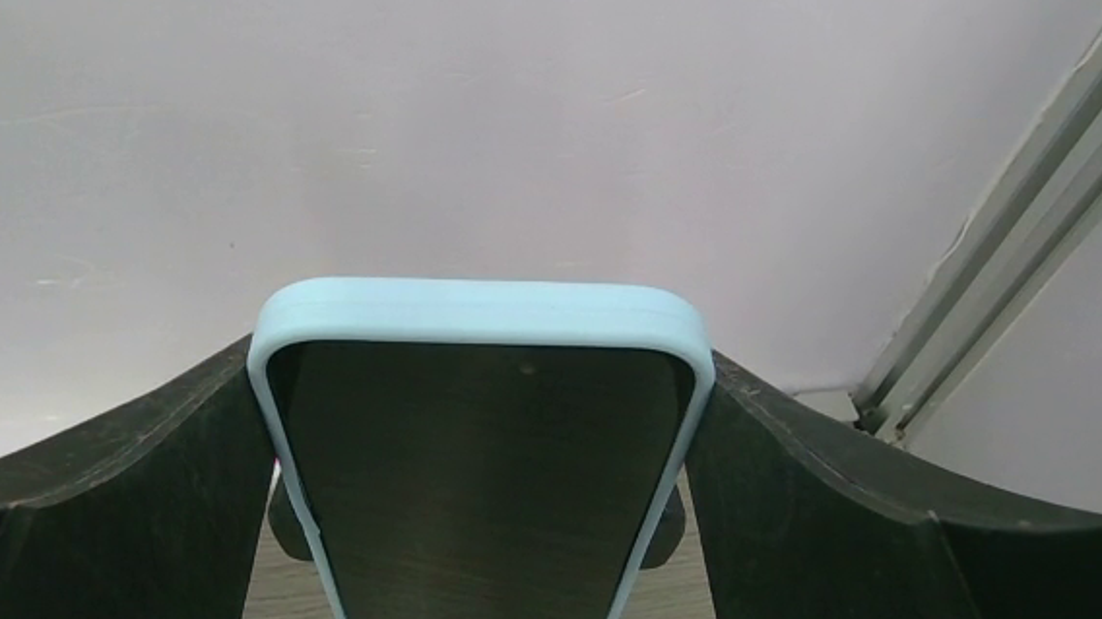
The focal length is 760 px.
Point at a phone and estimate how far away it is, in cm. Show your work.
Location: (486, 488)
Endpoints: (281, 464), (677, 472)
Size in the image = √((677 - 281)² + (472 - 464)²) = 396 px
True size ≈ 7.2 cm
Depth = focal length · true size / size in the image = 760 · 7.2 / 396 = 13.8 cm
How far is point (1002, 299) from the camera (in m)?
0.36
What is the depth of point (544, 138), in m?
0.30
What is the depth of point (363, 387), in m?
0.12
